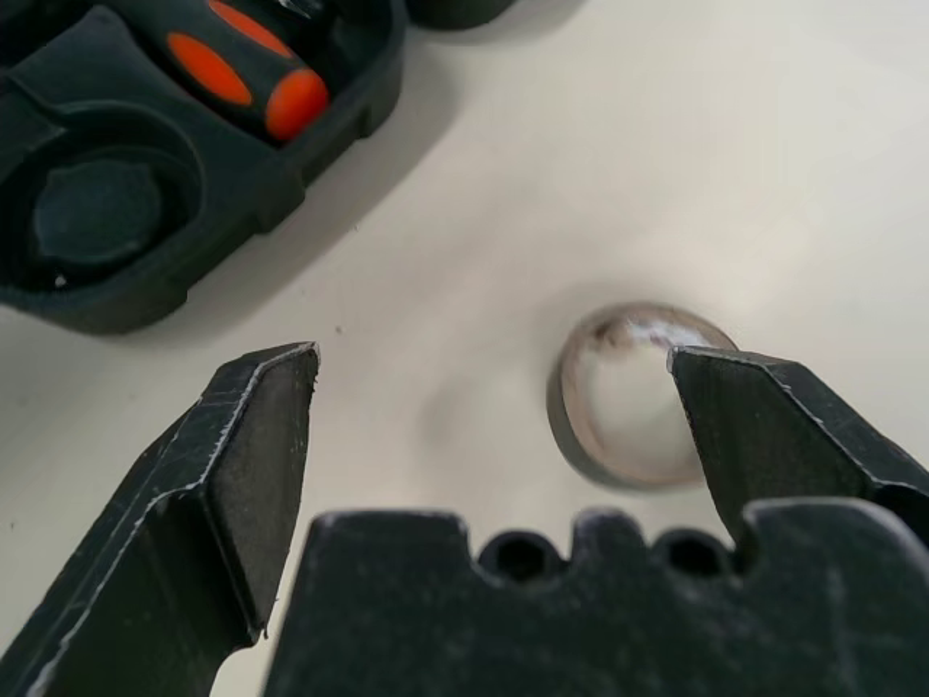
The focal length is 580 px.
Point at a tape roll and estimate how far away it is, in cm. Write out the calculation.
Position in the image: (626, 394)
Edges: (611, 485), (657, 304)
Span in pixels = sqrt((657 - 611)**2 + (485 - 304)**2) = 187 px
Physical span ~ 5.3 cm
Depth = focal length * physical span / span in pixels = 580 * 5.3 / 187 = 16.4 cm
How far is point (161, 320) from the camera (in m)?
0.160
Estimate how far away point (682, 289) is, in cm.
17.1
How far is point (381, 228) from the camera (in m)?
0.173
